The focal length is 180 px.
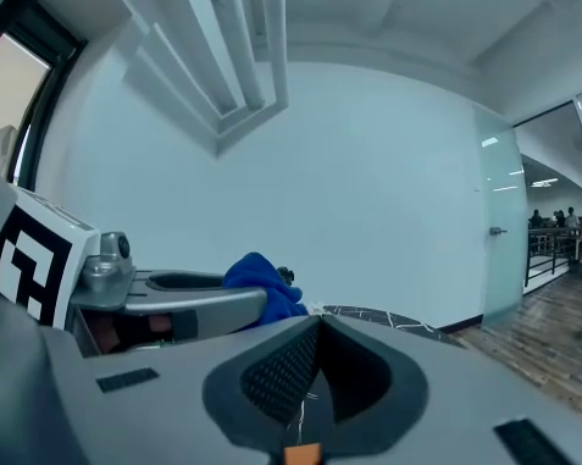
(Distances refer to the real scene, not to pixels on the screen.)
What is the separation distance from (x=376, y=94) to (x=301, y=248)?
55.96 inches

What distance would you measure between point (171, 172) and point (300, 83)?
1176mm

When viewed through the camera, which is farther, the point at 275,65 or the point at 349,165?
the point at 349,165

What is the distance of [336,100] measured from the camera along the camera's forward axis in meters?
1.241

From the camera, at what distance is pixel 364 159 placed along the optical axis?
123.5 cm

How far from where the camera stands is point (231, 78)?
1.127 meters

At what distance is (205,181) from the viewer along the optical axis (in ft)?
4.250

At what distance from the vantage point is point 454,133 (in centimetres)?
117.0

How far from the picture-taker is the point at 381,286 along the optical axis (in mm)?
1252

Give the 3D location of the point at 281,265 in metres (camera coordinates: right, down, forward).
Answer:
(-0.071, 0.231, 1.294)

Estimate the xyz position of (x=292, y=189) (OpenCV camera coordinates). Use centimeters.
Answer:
(0.5, -30.0, 127.9)

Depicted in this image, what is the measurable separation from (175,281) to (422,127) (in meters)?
1.859

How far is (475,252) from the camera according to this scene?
118.6cm

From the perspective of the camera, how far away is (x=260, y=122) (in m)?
1.289

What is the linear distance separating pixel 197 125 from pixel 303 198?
882 millimetres

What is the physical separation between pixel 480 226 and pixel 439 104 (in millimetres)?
1253

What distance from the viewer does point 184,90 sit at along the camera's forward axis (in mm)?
886

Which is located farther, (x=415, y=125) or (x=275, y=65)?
(x=415, y=125)

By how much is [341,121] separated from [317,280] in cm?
121.0

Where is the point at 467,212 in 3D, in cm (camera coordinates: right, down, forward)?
(156.4, -17.2, 118.3)

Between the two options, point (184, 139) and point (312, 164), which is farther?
point (312, 164)
